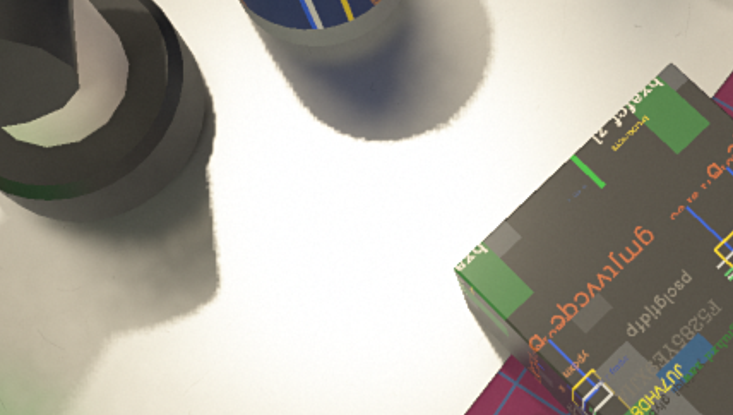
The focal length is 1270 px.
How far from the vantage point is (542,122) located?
1.499 feet

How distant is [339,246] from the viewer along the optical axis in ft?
1.49

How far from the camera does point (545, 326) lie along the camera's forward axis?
1.222ft

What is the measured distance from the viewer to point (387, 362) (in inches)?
17.35

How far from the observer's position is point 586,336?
0.37 metres

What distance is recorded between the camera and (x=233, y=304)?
1.494 feet

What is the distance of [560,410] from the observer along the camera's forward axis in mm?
429

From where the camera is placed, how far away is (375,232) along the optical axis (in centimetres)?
45.5

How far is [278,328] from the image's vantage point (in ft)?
1.48
